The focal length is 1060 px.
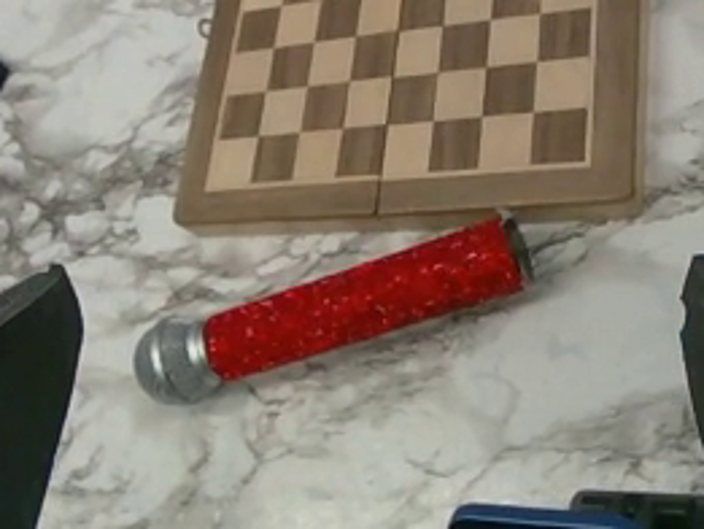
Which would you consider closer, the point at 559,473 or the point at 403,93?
the point at 559,473

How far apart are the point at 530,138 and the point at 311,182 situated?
134mm

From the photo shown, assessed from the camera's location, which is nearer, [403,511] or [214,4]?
[403,511]

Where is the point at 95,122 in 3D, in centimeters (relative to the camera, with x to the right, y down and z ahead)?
(-18.1, -10.1, 75.7)

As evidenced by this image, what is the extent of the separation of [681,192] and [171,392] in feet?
0.979

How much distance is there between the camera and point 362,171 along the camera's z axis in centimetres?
60.6

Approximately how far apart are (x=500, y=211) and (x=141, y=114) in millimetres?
296

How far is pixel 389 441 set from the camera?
22.72 inches

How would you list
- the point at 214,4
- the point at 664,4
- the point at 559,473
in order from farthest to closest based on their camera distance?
the point at 214,4
the point at 664,4
the point at 559,473

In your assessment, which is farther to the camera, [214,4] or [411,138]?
[214,4]

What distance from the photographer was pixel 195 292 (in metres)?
0.669

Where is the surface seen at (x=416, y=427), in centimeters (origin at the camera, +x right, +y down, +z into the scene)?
(3.5, 8.5, 57.2)

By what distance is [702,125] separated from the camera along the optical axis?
544 millimetres

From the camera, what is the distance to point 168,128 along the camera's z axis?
0.721m

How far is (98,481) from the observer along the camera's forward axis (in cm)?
65.9

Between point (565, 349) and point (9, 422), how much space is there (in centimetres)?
44.2

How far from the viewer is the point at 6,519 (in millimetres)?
129

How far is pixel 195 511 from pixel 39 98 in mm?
344

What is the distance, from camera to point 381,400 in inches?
23.07

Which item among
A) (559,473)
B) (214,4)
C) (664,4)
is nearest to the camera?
(559,473)

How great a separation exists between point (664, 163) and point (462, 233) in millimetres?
114

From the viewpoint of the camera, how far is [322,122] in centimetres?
63.2

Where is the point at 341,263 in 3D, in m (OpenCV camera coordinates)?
(-0.006, -0.002, 0.625)
